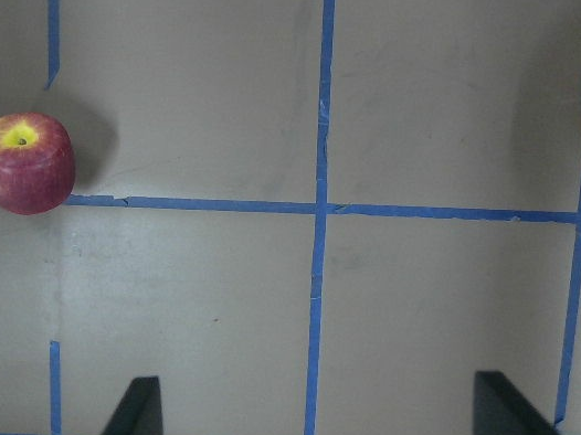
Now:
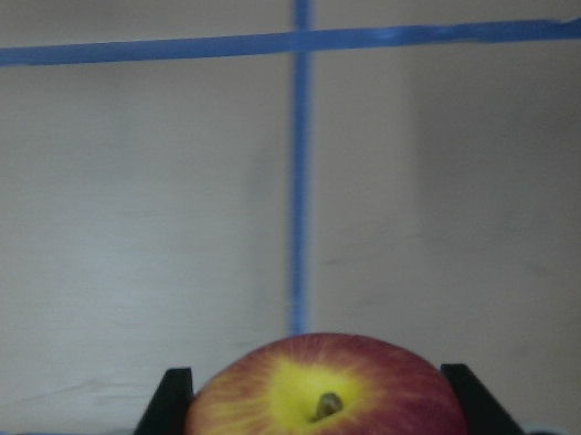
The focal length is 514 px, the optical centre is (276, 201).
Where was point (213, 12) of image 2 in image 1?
out of view
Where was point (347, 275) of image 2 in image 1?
[414, 83]
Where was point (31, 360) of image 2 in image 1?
[193, 146]
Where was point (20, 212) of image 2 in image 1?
[199, 38]
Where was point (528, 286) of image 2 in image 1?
[527, 91]
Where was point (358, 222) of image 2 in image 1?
[422, 47]
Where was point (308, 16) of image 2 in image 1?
out of view
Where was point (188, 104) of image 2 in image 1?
out of view
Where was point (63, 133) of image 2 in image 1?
out of view
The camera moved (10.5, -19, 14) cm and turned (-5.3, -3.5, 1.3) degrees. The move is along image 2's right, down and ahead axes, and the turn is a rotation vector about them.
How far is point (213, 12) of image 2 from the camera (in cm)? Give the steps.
Match in image 1: out of view, so can't triangulate
Estimated depth ~ 26.7 cm
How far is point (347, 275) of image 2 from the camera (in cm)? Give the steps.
Match in image 1: (414, 83)
Lens distortion: small
Without the rotation = (414, 83) rotated by (5.3, 3.5, -1.3) degrees = (449, 25)
Disparity in y = 25 - 275 = -250 px
Pixels from centre = 25 - 201 = -176 px
Depth = (focal length * move down - pixels from centre * move ahead) / disparity = (514 * (-19) - (-176) * 14) / (-250) = (-9766 - (-2464)) / (-250) = -7302 / (-250) = 29.2 cm
